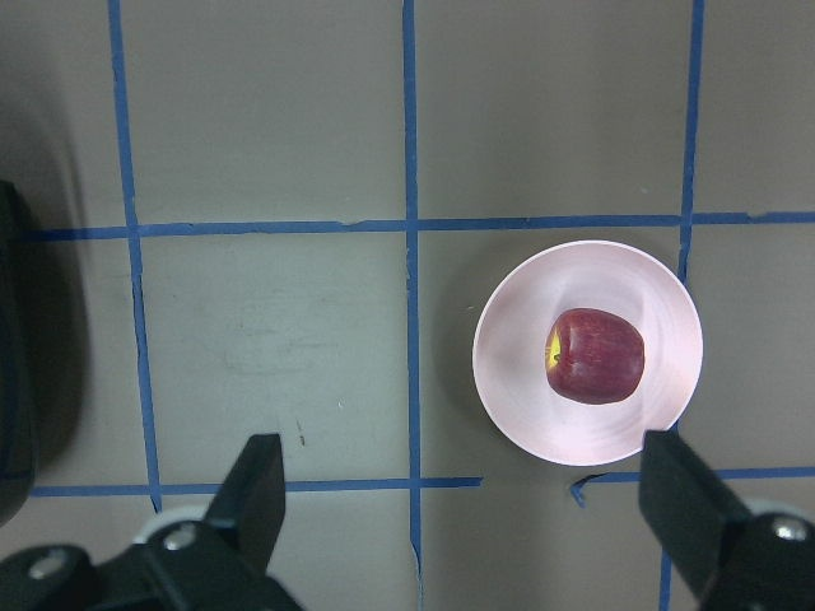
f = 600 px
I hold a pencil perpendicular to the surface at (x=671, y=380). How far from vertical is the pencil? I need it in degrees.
roughly 40 degrees
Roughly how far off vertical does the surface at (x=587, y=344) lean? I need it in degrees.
roughly 62 degrees
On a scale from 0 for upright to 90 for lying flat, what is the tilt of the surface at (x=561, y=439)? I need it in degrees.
roughly 58 degrees
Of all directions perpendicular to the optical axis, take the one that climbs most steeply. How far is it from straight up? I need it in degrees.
roughly 81 degrees
